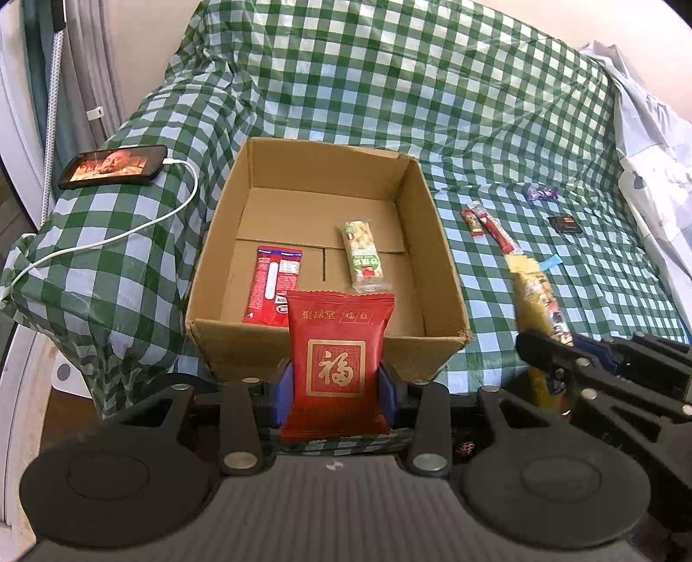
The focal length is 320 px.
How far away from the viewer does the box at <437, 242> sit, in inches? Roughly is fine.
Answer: 16 in
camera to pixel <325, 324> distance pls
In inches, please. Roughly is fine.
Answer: 6 in
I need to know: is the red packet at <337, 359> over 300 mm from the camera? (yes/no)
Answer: No
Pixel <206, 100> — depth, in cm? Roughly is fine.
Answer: 52 cm
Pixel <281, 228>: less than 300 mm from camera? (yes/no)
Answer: No
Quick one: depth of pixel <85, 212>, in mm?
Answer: 289 mm
